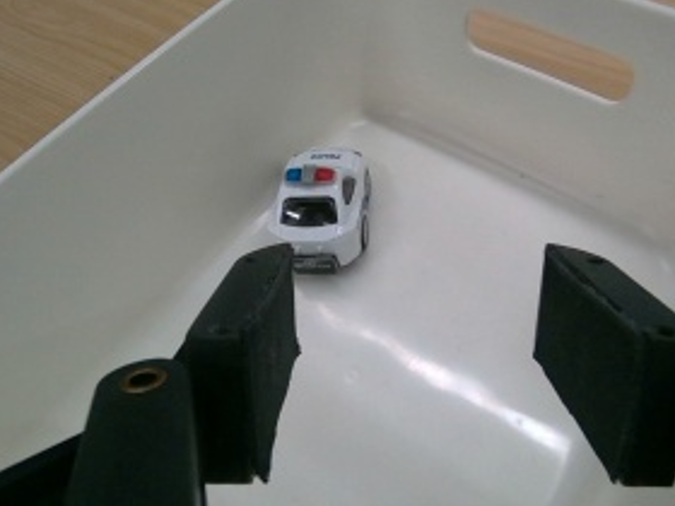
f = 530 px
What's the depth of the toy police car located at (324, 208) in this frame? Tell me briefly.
Approximately 8.7 inches.
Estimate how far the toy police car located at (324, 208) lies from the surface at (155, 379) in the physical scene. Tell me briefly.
Around 6.2 inches, point to point.
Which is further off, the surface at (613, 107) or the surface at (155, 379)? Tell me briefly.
The farther one is the surface at (613, 107).
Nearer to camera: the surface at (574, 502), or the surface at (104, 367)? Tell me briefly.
It looks like the surface at (574, 502) is nearer.
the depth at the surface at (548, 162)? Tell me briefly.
I'd say 9.0 inches.
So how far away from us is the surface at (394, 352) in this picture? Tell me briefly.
8.4 inches.
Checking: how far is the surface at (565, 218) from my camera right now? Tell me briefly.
9.1 inches.
